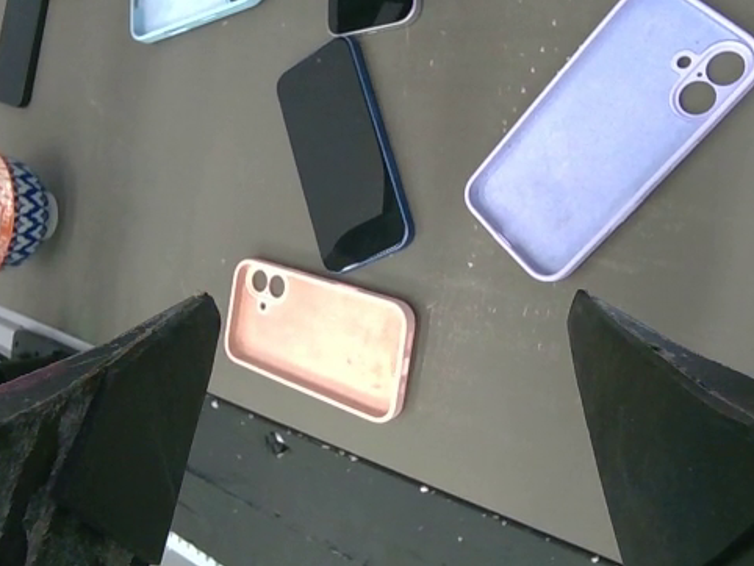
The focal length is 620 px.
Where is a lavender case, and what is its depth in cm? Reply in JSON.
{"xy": [667, 66], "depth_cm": 29.7}
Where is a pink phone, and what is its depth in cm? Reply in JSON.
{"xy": [333, 340], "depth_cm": 40.1}
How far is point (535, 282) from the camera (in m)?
0.332
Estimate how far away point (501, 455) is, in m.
0.339
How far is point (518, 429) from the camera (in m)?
0.334
